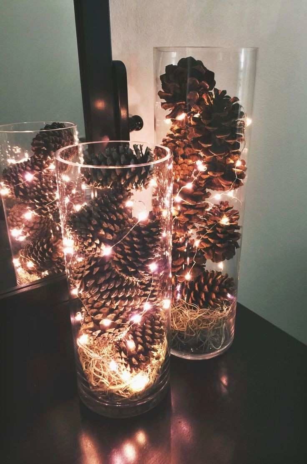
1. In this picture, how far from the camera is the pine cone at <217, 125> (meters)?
It's roughly 0.699 meters from the lens.
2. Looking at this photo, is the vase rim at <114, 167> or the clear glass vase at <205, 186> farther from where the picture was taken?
The clear glass vase, by depth.
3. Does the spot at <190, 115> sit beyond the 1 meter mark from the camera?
No
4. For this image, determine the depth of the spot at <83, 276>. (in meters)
About 0.676 meters.
